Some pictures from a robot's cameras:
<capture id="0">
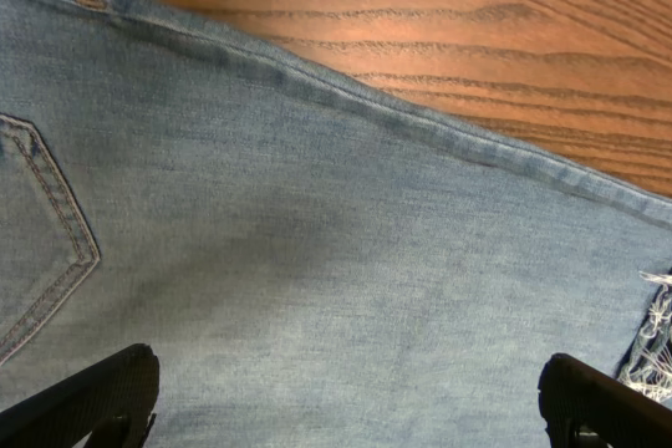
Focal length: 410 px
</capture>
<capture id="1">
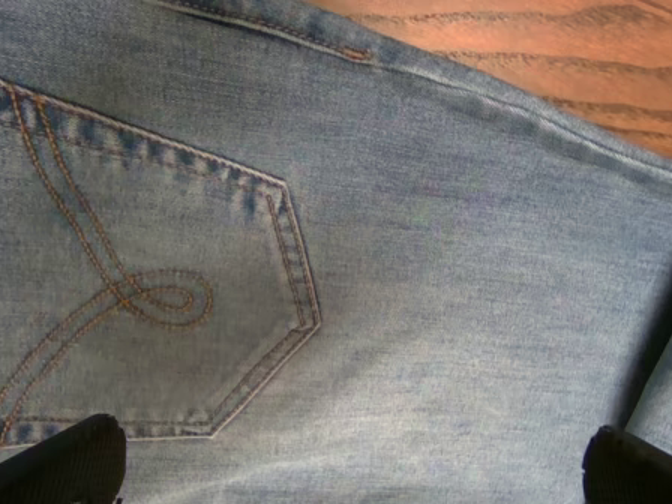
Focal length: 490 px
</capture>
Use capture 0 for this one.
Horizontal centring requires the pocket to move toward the right.
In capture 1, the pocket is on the left.
